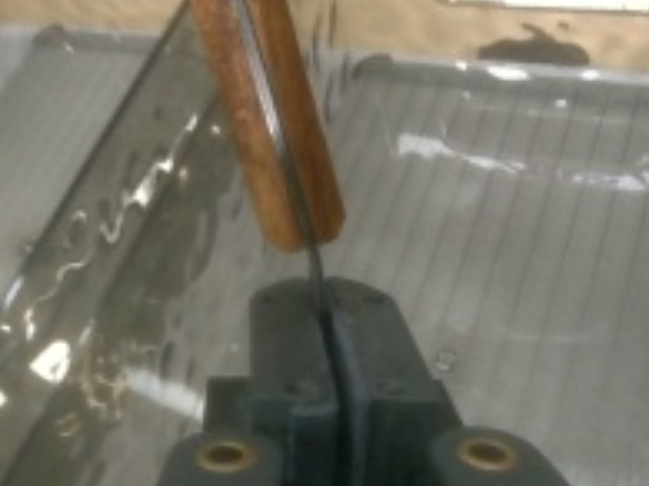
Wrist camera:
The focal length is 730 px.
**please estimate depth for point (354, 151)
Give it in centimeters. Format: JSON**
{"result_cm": 29.3}

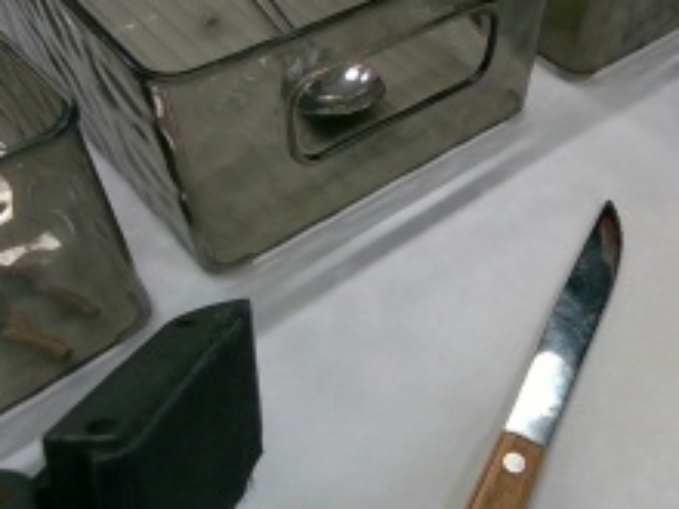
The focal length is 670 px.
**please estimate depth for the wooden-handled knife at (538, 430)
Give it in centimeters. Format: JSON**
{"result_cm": 17.9}

